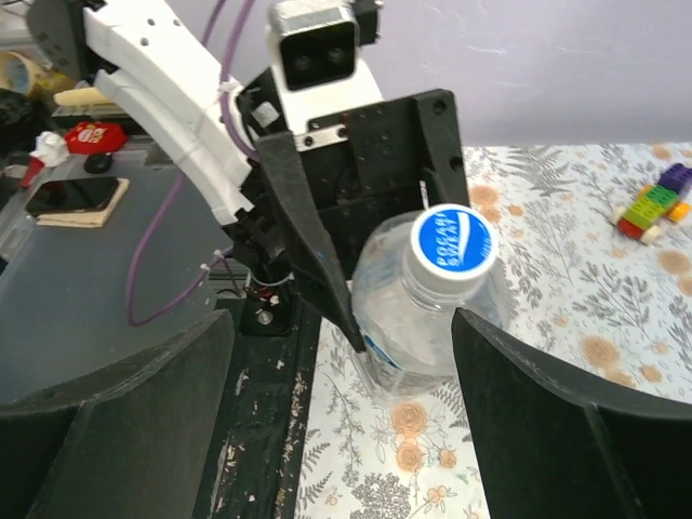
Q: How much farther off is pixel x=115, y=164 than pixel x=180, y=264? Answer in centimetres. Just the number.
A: 16.7
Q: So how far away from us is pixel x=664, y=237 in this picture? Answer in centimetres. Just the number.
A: 57.8
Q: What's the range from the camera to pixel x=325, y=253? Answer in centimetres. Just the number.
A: 21.4
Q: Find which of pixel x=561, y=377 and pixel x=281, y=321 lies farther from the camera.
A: pixel x=281, y=321
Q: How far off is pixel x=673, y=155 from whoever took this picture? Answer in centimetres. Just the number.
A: 67.0
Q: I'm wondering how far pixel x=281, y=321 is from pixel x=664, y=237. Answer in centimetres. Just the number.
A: 53.5
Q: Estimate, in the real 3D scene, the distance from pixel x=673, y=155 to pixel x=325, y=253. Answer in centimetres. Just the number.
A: 72.0
